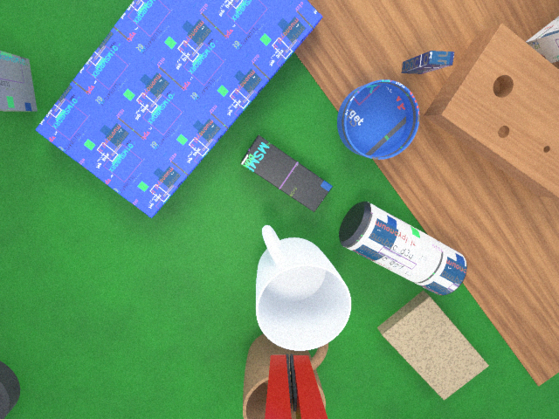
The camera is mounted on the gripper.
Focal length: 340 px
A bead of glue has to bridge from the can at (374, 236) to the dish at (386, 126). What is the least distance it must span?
roughly 0.044 meters

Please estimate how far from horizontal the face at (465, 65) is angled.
roughly 90°

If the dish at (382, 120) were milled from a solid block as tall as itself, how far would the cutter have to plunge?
roughly 0.024 meters

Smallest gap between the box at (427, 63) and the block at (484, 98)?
roughly 0.027 meters

